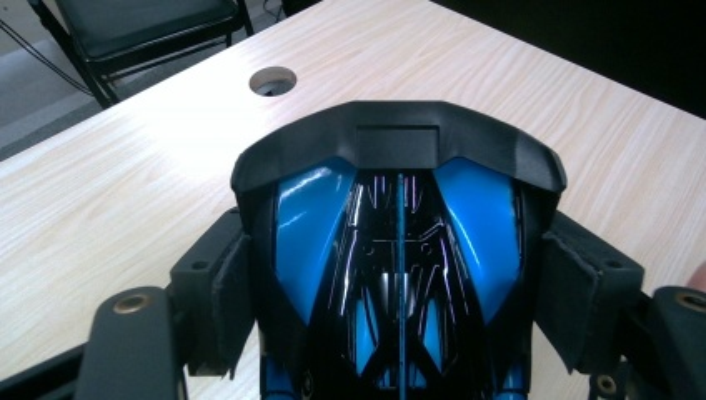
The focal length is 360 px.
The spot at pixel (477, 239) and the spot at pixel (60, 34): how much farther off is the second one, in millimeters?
737 mm
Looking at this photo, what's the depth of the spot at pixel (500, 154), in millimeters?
74 mm
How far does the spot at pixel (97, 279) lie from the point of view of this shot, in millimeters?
252 mm
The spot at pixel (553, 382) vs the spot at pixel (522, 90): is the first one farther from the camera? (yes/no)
no
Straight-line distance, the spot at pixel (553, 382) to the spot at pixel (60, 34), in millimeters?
1096 mm
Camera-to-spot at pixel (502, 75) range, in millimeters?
383 mm
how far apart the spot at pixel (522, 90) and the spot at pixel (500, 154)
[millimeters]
344 mm
